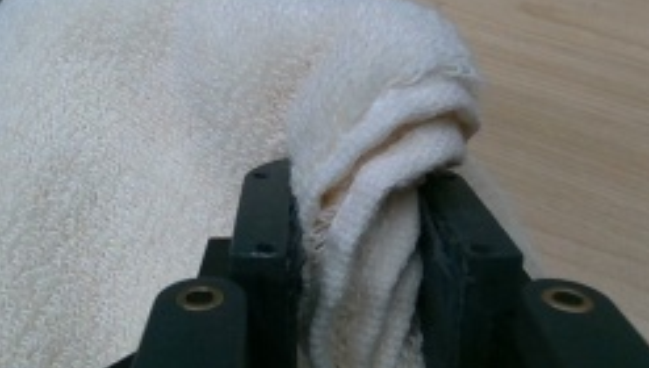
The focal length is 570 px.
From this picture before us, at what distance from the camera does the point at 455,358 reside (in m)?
0.08

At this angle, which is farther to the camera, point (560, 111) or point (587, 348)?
point (560, 111)

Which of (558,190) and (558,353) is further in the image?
(558,190)

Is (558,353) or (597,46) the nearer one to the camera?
(558,353)

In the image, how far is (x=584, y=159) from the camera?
0.21 meters

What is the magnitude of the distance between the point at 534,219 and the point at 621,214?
0.03 meters

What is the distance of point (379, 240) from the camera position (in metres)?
0.09

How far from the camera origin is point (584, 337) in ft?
0.21

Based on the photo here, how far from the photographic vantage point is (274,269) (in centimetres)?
7.4

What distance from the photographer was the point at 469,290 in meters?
0.07

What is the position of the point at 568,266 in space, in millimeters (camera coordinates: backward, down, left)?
(-189, 27, -79)

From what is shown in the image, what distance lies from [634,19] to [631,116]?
1.98 inches

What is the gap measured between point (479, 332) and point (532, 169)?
147mm

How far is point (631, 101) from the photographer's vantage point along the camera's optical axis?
217 millimetres

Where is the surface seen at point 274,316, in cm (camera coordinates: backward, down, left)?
(-7.6, 1.8, 0.7)

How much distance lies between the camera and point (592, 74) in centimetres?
22.6

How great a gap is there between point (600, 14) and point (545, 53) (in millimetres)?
31
